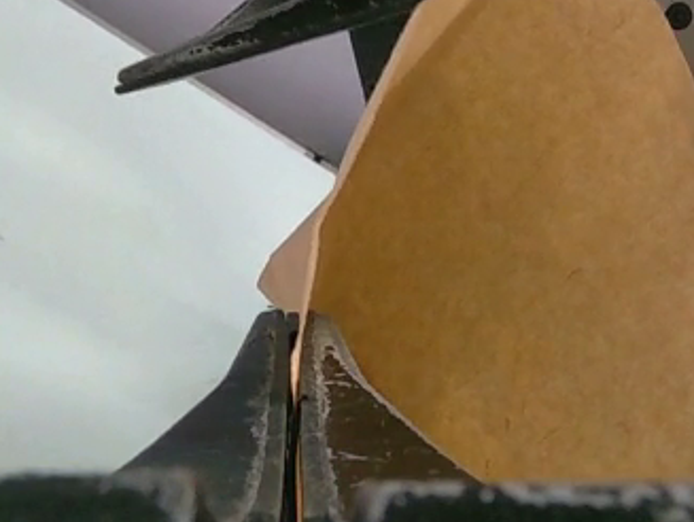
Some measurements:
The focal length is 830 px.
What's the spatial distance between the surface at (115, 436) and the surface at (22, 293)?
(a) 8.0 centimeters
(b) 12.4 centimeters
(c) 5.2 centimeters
b
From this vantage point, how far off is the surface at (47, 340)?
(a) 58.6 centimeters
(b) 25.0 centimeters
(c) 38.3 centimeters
a
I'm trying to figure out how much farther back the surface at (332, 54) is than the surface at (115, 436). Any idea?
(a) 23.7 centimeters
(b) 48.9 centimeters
a
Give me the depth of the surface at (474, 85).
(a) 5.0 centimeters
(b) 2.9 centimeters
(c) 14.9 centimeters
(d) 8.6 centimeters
c
